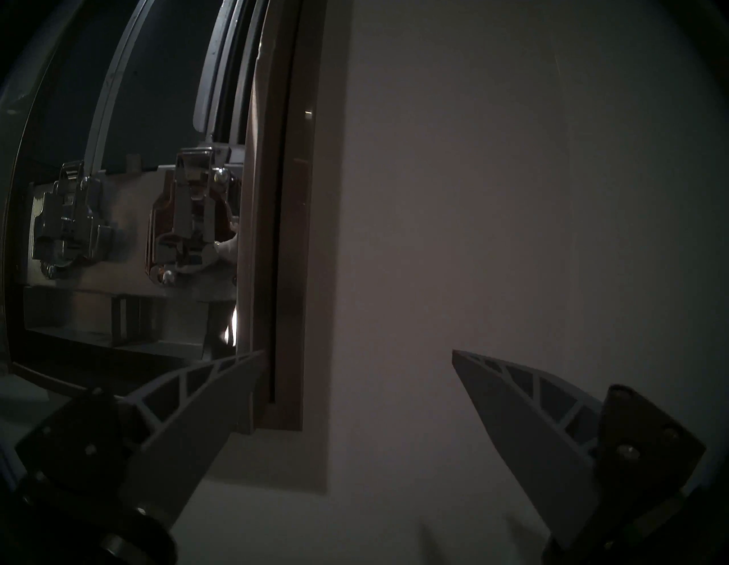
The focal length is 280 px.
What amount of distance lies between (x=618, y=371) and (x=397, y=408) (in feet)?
0.816

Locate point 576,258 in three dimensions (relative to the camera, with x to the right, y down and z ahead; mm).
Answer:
(211, -21, 246)

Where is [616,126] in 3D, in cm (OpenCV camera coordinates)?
(28.1, -16.9, 23.8)

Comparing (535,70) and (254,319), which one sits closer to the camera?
(254,319)

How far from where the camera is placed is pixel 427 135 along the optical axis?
238mm

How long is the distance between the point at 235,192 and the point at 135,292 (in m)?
0.112

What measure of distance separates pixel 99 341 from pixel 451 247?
1.024 feet

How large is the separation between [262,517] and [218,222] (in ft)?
0.935

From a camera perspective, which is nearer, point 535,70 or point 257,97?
point 257,97

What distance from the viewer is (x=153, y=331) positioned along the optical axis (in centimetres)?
21.6

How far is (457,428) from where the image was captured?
24.8 cm

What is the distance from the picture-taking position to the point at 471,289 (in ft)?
0.799

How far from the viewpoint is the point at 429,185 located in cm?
23.9

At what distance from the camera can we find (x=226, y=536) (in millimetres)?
239

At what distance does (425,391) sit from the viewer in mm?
245

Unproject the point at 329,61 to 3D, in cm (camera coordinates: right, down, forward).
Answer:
(-2.8, -20.2, 23.2)

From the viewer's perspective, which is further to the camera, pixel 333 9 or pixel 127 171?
pixel 333 9

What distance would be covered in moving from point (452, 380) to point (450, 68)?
0.294 meters

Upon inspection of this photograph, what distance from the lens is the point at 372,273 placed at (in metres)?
0.239

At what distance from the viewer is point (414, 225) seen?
0.785 ft

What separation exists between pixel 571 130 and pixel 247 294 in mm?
336
